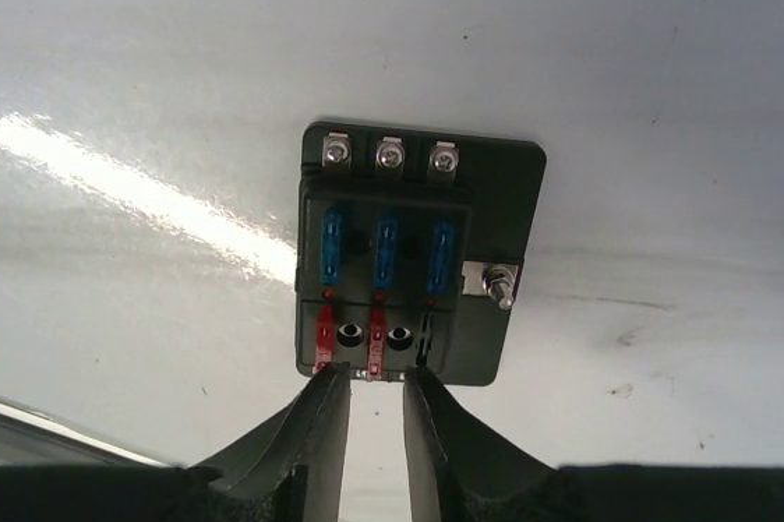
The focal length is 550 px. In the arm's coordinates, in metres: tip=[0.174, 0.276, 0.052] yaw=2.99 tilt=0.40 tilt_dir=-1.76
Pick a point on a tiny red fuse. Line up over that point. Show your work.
Tiny red fuse: pixel (324, 320)
Where the gripper would land: (366, 341)
Offset right in the image ≈ -0.012 m
Offset up in the image ≈ 0.007 m
Image right, in the arm's axes = (cos(yaw), sin(yaw)) = (cos(2.99), sin(2.99)) = (-0.989, 0.151)
Image up, in the arm's axes = (-sin(yaw), cos(yaw)) = (-0.151, -0.989)
Move = offset right × image right + offset up × image up = -0.012 × (-0.989, 0.151) + 0.007 × (-0.151, -0.989) = (0.011, -0.009) m
Target = tip + move = (0.174, 0.276) + (0.011, -0.009) = (0.185, 0.267) m
Length of the move = √(0.011² + (-0.009)²) = 0.014 m
Already lined up (within 0.02 m)? 0.014 < 0.02, so yes
